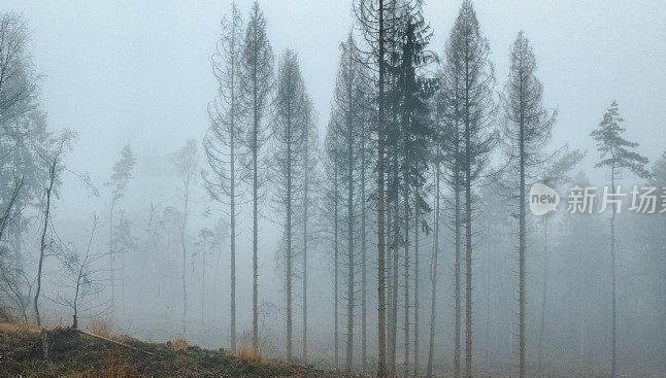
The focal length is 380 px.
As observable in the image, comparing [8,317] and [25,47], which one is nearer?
[8,317]

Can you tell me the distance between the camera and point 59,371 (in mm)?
7237

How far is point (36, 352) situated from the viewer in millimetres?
8027

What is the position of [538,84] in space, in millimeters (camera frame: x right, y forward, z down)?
(9226, 16659, -4672)

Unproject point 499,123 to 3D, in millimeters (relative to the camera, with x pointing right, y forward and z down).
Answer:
(8005, 17864, -3175)

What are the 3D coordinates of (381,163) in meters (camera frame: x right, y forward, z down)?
(1.48, 11.28, -0.78)

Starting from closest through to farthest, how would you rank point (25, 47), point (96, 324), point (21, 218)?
point (96, 324) < point (25, 47) < point (21, 218)

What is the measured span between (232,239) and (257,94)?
7.07 meters

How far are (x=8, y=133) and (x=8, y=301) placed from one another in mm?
10907

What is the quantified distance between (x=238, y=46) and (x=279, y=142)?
493cm

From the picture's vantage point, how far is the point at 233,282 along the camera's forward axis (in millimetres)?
19121

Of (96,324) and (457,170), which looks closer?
(96,324)

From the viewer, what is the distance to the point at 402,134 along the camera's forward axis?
15.4m

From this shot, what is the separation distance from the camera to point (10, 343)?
8.36m

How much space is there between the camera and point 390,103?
14.6m

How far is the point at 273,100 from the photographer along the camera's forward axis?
60.9ft

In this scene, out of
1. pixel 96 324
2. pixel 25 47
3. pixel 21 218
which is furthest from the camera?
pixel 21 218

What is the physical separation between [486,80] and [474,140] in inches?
103

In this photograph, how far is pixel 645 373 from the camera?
1068 inches

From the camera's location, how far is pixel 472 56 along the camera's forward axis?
645 inches

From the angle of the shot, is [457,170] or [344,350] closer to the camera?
[457,170]

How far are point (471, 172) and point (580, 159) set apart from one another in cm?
1780

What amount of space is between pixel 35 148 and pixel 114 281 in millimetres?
39454
